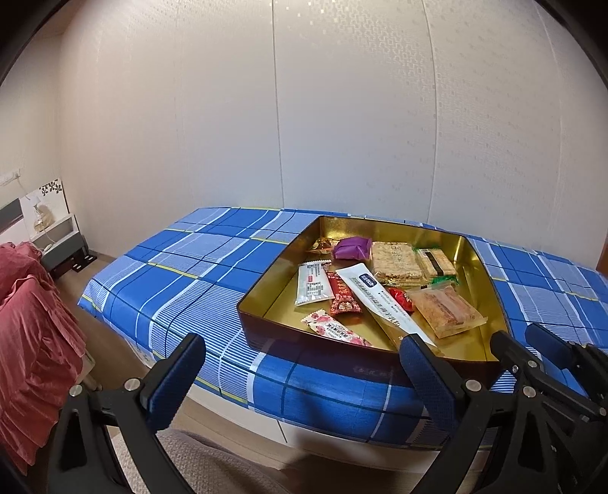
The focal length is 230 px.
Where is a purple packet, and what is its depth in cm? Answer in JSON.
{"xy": [351, 247], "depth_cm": 36.2}
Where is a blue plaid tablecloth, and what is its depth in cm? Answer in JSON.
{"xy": [182, 273], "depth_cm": 37.2}
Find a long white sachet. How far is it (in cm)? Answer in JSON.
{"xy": [376, 300], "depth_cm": 26.1}
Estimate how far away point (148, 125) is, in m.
0.653
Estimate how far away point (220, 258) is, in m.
0.409
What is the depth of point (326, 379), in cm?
19.9
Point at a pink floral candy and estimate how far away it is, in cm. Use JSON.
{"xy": [334, 328], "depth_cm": 23.2}
